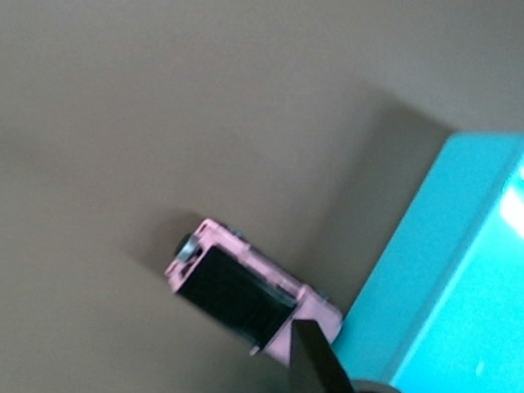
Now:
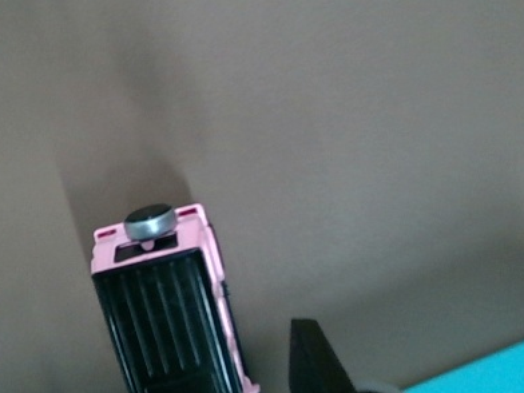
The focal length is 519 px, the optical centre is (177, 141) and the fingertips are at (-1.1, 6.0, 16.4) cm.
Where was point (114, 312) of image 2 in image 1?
[199, 302]
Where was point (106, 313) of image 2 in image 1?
[196, 305]
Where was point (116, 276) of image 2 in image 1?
[187, 285]
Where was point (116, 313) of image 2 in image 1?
[201, 302]
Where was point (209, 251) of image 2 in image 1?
[225, 240]
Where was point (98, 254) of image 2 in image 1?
[173, 282]
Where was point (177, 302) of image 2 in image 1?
[223, 277]
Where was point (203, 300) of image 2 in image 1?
[236, 266]
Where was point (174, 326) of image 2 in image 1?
[231, 289]
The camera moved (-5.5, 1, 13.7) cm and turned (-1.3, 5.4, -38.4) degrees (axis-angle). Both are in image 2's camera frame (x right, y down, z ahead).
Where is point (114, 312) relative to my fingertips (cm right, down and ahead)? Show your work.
In image 1: (199, 302)
Lens distortion: small
With the camera's turn undone = (199, 302) rotated by (1.3, -5.4, 38.4) degrees = (52, 255)
Shift in x = 52 - 114 = -62 px
Pixels from centre = 52 - 177 = -125 px
Depth = (focal length * move right - pixels from centre * move ahead) / shift = (519 * (-5.5) - (-125) * 13.7) / (-62) = (-2854.5 - (-1712.5)) / (-62) = -1142 / (-62) = 18.4 cm
Right of the camera = (x - centre x) * depth / focal length = (114 - 177) * 18.4 / 519 = -2.2 cm
Down from the camera = (y - centre y) * depth / focal length = (312 - 141) * 18.4 / 519 = 6.1 cm
Offset = (right, down, depth) - fingertips = (-2.2, 6.1, 18.4) - (-1.1, 6.0, 16.4) = (-1.1, 0.1, 2.0) cm
Between the fingers? no
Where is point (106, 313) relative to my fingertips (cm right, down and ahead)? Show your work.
In image 1: (196, 305)
Lens distortion: small
With the camera's turn undone = (196, 305) rotated by (1.3, -5.4, 38.4) degrees = (48, 255)
Shift in x = 48 - 106 = -58 px
Pixels from centre = 48 - 177 = -129 px
Depth = (focal length * move right - pixels from centre * move ahead) / shift = (519 * (-5.5) - (-129) * 13.7) / (-58) = (-2854.5 - (-1767.3)) / (-58) = -1087.2 / (-58) = 18.7 cm
Right of the camera = (x - centre x) * depth / focal length = (106 - 177) * 18.7 / 519 = -2.6 cm
Down from the camera = (y - centre y) * depth / focal length = (313 - 141) * 18.7 / 519 = 6.2 cm
Offset = (right, down, depth) - fingertips = (-2.6, 6.2, 18.7) - (-1.1, 6.0, 16.4) = (-1.5, 0.2, 2.3) cm
Between the fingers? no
